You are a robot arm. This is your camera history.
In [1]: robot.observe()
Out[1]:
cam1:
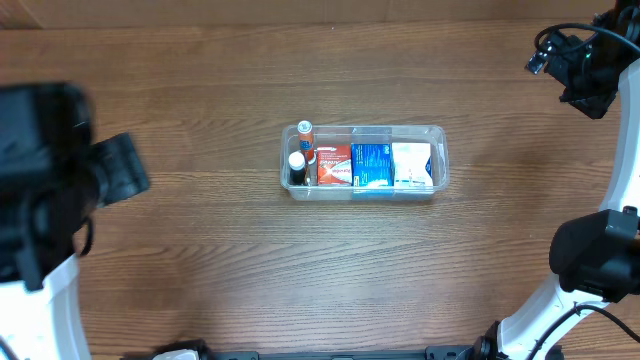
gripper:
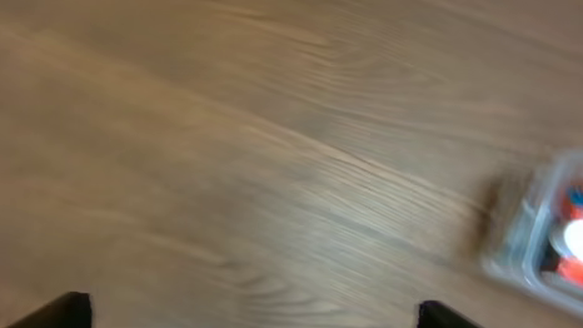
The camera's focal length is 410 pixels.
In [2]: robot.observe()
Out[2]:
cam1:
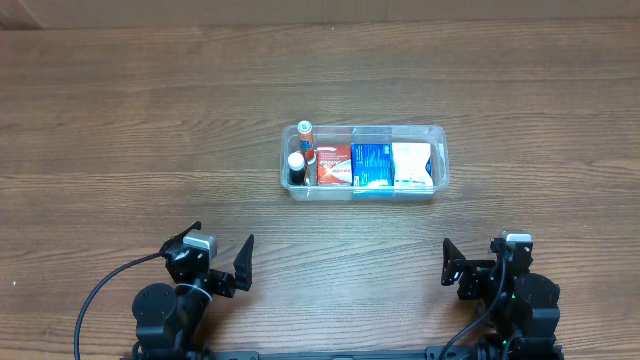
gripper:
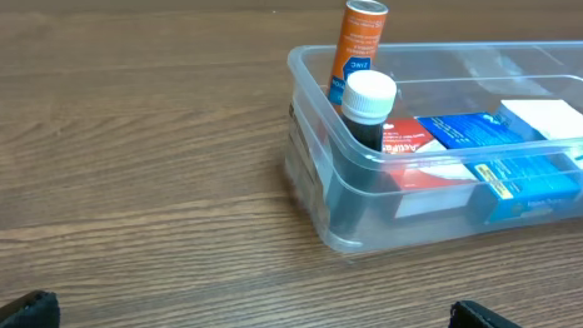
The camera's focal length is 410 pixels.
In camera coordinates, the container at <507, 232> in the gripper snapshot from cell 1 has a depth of 41.8 centimetres.
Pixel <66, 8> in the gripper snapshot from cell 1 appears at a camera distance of 48.1 centimetres.
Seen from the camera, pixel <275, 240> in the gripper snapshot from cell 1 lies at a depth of 44.8 centimetres.
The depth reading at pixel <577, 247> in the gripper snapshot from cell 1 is 35.2 centimetres.
